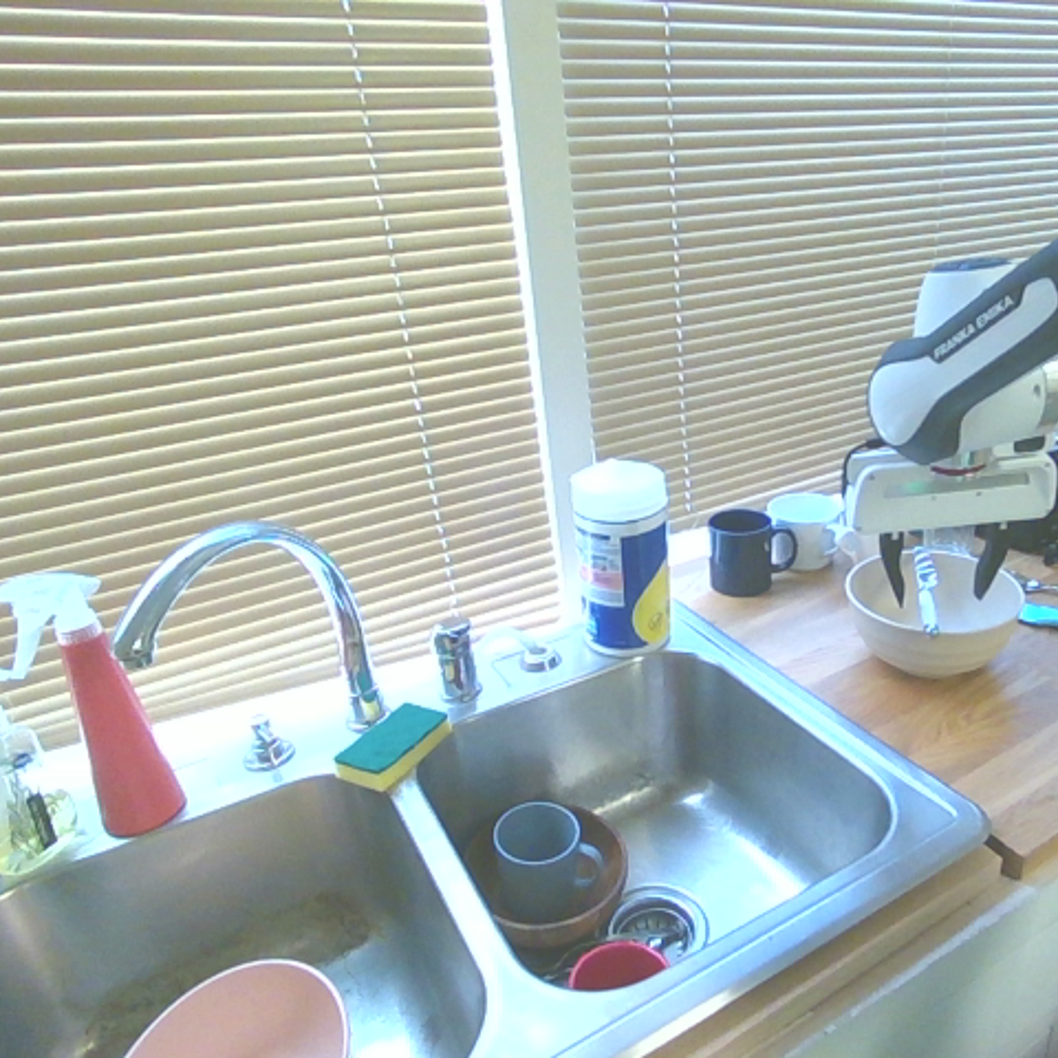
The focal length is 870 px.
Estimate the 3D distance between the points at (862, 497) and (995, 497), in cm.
12.7
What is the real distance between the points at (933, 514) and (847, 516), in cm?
8.2
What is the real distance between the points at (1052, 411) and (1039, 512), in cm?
20.3
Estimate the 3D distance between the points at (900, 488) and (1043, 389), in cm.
19.4
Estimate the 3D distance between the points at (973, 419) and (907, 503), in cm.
20.0
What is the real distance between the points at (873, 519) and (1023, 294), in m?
0.333
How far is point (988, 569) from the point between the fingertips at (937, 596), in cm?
5.8
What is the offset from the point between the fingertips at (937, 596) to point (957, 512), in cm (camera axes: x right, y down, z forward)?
-0.4, -8.6, -7.0
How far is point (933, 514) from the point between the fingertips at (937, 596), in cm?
11.2
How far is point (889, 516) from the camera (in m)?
0.841
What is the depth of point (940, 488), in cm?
83.1
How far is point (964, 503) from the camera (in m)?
0.837
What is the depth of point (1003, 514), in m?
0.843
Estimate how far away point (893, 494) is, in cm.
83.2
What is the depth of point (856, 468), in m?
0.829
